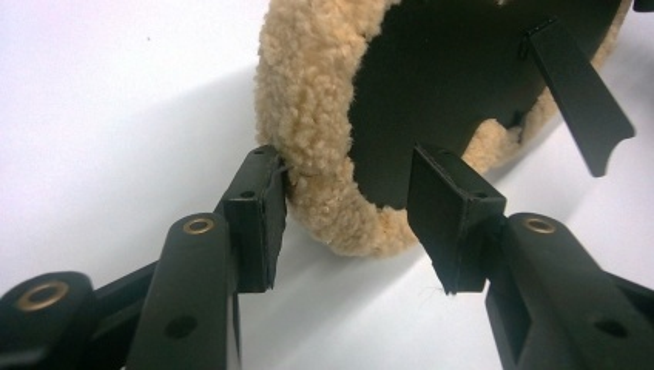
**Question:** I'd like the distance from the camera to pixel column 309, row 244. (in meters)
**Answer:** roughly 0.154 meters

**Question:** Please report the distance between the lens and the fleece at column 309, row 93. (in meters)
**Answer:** roughly 0.093 meters

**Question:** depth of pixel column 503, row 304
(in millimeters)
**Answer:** roughly 73 millimeters

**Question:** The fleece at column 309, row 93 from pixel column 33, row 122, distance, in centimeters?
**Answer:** roughly 13.4 centimeters

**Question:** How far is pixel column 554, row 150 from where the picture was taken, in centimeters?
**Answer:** roughly 23.4 centimeters

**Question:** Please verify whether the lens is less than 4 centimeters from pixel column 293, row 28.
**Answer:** no

